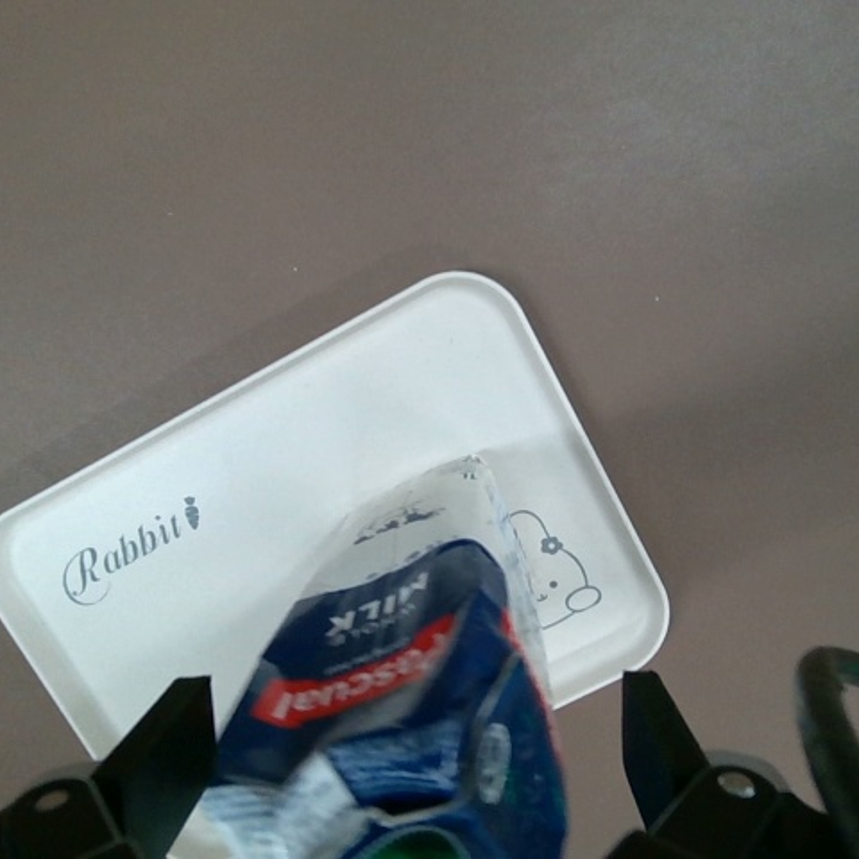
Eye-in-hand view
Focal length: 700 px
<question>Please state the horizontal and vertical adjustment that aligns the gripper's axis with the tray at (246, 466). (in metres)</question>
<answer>Left 0.09 m, up 0.02 m</answer>
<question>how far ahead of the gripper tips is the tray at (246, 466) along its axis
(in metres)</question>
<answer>About 0.18 m</answer>
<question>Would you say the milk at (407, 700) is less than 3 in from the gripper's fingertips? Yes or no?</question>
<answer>Yes</answer>
